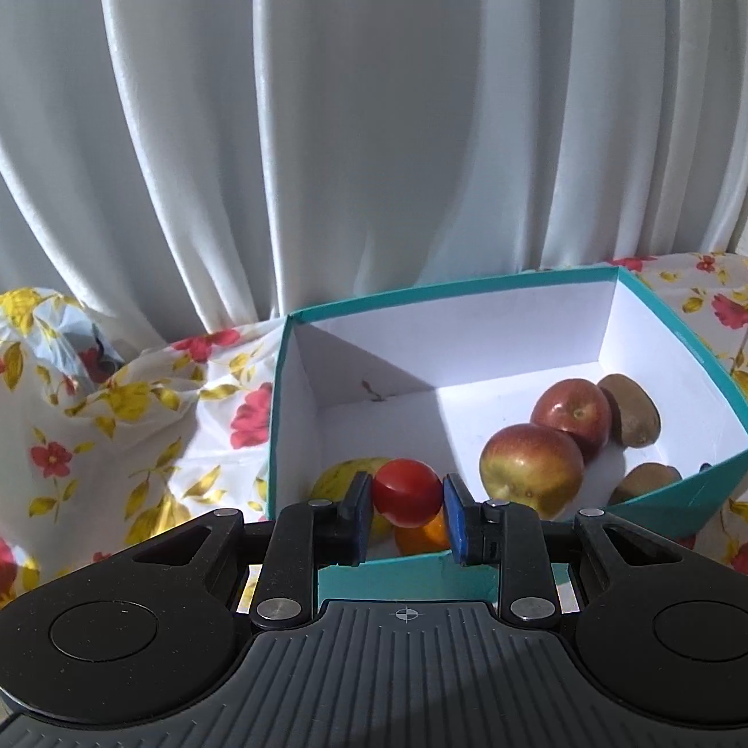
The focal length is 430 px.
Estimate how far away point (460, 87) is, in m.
0.374
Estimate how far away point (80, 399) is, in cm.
37.8
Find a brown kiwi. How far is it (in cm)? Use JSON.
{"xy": [635, 416], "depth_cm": 30.7}
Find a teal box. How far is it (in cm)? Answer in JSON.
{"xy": [421, 372], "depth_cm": 38.3}
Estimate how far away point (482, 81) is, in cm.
37.2
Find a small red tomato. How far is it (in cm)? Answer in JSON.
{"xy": [405, 487], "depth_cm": 13.7}
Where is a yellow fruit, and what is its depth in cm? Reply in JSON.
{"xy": [332, 487], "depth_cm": 26.2}
